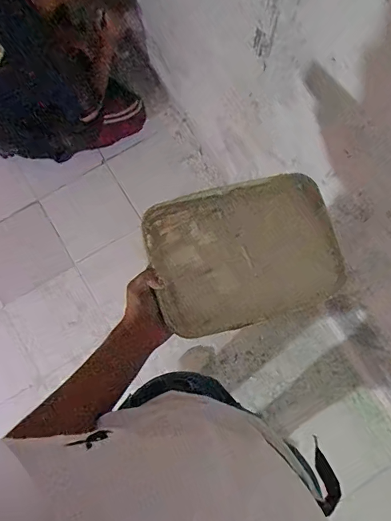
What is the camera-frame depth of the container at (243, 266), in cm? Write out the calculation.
Edges: (155, 291), (336, 238)
Actual size parallel to the image plane ~ 26.8 cm
Apparent size = sqrt((336 - 155)**2 + (291 - 238)**2) = 189 px
Focal length ~ 400 px
Distance from the camera = focal length * actual size / apparent size = 400 * 26.8 / 189 = 56.7 cm
